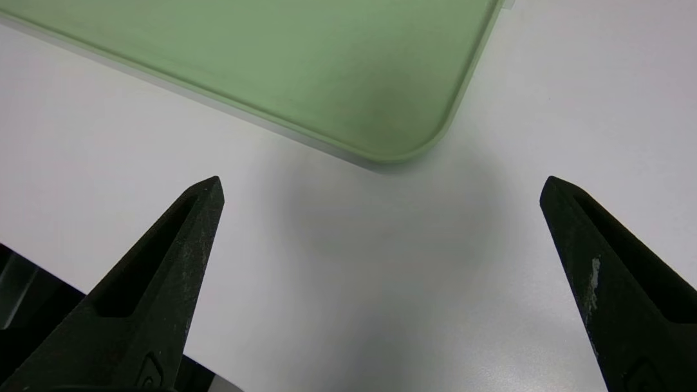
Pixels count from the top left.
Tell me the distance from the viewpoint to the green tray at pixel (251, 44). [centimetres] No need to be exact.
27 centimetres
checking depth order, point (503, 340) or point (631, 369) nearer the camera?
Point (631, 369)
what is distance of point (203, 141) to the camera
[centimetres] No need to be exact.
26 centimetres
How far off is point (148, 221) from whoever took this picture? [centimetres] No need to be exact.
26 centimetres
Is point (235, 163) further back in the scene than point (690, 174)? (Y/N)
Y
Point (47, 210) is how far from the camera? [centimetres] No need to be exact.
28 centimetres
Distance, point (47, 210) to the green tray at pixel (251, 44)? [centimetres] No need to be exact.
18 centimetres
